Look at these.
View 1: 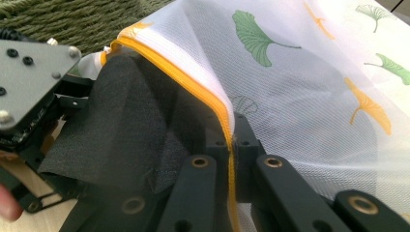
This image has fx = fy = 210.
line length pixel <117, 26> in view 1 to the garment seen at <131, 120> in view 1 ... 8 inches.
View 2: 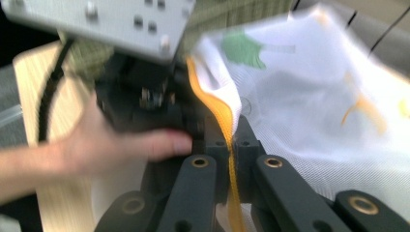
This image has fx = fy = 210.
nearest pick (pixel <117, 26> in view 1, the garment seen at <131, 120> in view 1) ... The garment seen at <131, 120> in view 1.
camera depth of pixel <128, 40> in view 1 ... 4 inches.
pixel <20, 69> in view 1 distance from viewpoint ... 4 inches.
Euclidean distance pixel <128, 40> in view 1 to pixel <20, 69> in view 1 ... 2 inches.
